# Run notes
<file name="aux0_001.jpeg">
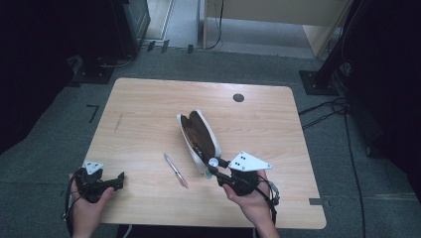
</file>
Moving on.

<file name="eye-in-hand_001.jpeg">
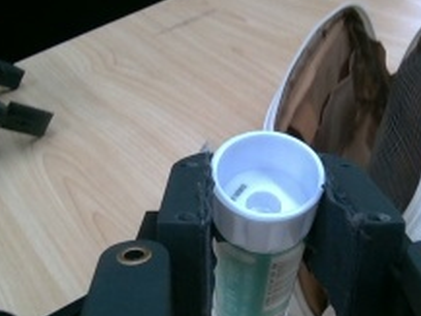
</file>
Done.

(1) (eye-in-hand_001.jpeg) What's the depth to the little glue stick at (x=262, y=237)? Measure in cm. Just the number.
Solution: 8.8
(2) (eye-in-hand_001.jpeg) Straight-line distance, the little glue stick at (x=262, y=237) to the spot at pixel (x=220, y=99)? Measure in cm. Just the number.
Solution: 31.3
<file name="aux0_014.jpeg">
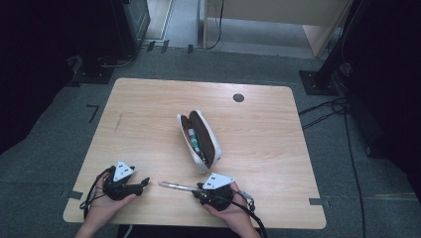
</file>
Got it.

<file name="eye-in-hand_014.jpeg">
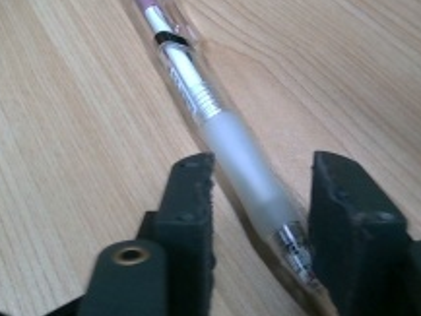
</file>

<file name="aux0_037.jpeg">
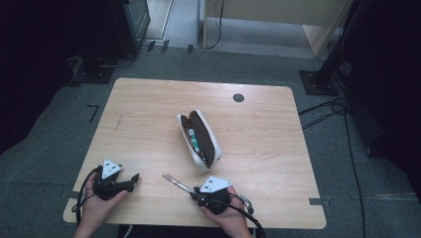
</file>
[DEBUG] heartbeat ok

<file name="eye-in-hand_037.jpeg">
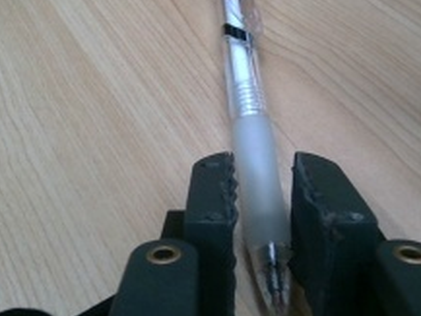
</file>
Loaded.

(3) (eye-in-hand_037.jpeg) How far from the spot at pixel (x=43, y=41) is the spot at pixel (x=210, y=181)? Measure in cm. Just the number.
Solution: 11.8
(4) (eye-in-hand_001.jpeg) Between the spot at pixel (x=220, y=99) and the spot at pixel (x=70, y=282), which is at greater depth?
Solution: spot at pixel (x=220, y=99)
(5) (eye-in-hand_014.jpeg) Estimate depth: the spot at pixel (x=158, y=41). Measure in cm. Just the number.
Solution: 14.9
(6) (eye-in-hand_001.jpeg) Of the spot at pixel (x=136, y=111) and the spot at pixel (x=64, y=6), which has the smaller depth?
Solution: spot at pixel (x=136, y=111)
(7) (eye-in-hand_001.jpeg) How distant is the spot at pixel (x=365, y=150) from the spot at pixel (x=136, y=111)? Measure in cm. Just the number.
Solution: 20.5
